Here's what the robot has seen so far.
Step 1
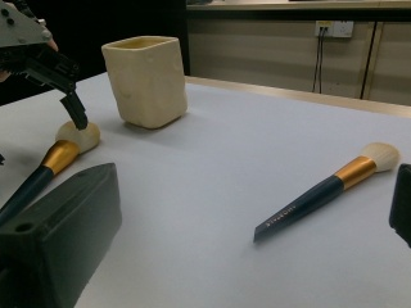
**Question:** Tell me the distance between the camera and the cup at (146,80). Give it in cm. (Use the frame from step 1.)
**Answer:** 34.4 centimetres

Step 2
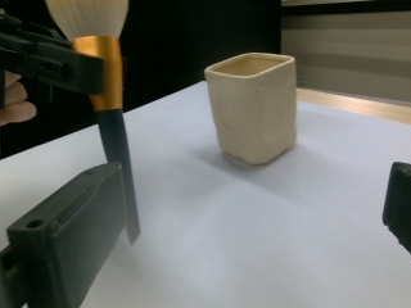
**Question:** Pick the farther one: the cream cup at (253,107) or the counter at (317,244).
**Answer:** The cream cup

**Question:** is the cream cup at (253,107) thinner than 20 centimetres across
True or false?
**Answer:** True

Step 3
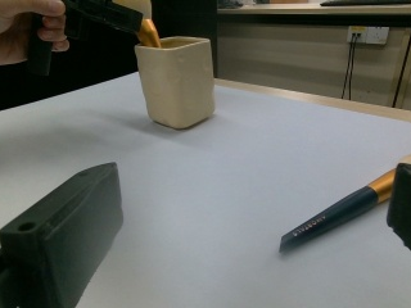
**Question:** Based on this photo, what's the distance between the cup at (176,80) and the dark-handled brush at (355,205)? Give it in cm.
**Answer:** 24.6 centimetres

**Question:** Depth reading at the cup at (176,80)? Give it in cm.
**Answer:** 34.6 centimetres

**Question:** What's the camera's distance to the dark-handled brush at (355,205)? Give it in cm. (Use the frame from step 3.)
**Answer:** 22.0 centimetres

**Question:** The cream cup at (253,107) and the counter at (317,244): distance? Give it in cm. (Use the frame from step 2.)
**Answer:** 14.1 centimetres

